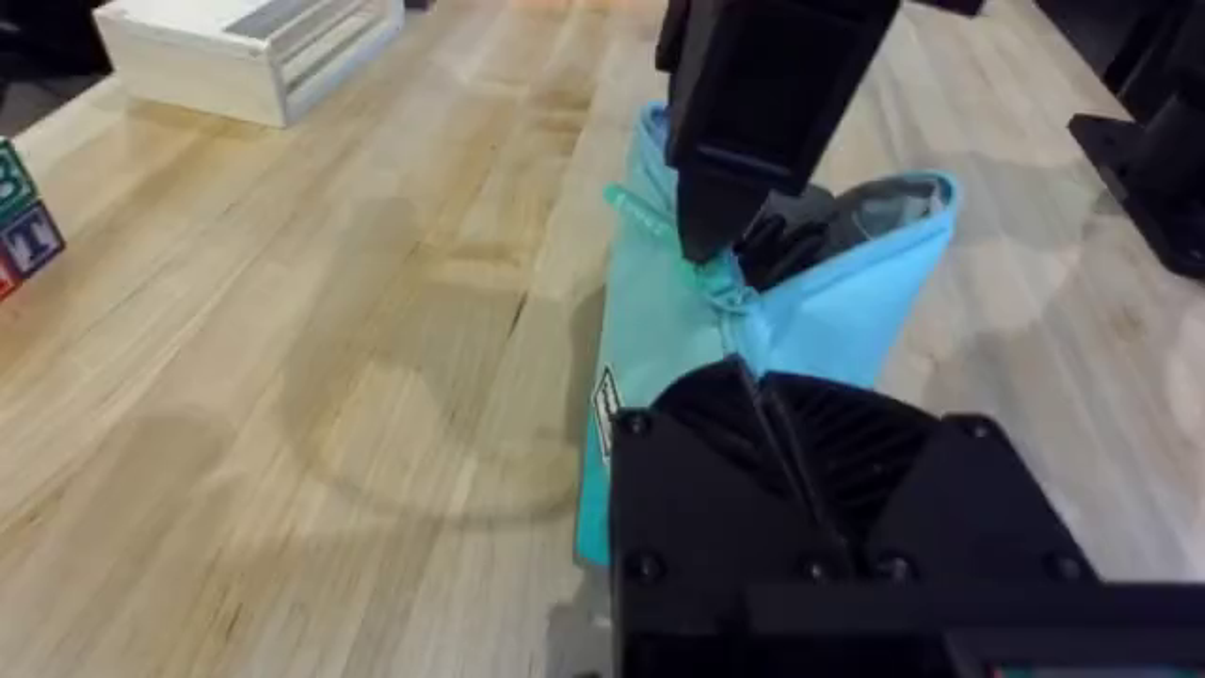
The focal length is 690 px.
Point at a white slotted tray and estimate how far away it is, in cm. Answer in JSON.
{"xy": [245, 48], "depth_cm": 40.9}
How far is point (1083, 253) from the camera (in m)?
0.466
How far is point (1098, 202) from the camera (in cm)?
52.4
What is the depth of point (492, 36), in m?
0.631
